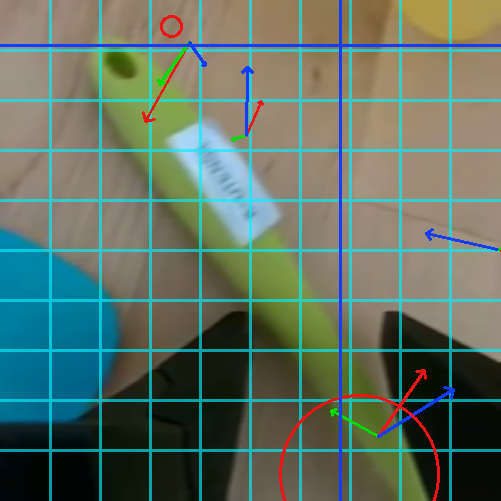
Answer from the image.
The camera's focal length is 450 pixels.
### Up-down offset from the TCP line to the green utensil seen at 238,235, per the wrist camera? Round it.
up by 3 centimeters

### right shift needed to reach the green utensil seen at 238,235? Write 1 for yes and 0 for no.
0

